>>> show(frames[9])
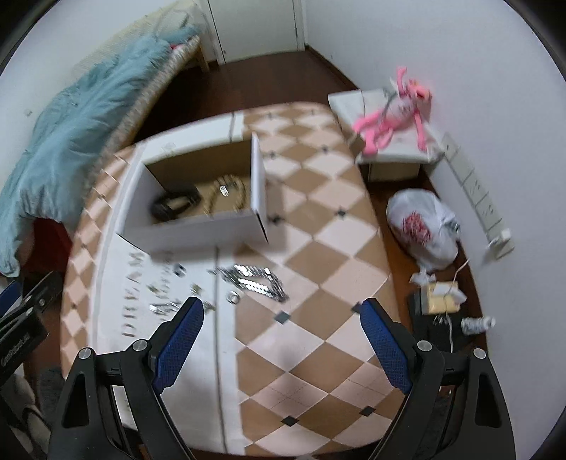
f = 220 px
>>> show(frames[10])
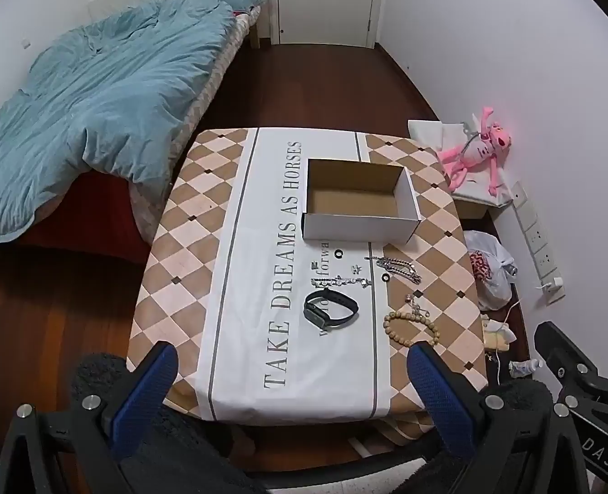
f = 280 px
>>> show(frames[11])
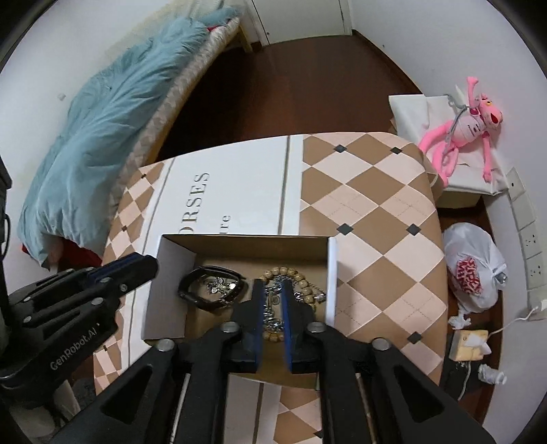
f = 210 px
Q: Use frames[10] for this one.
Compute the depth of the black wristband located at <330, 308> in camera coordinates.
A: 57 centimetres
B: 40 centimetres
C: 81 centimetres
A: B
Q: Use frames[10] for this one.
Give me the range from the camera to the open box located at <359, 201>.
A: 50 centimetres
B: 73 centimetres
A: A
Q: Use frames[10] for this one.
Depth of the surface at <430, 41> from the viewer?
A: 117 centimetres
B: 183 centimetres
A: A
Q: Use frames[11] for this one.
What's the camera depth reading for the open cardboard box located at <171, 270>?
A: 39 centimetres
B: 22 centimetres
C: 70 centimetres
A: B
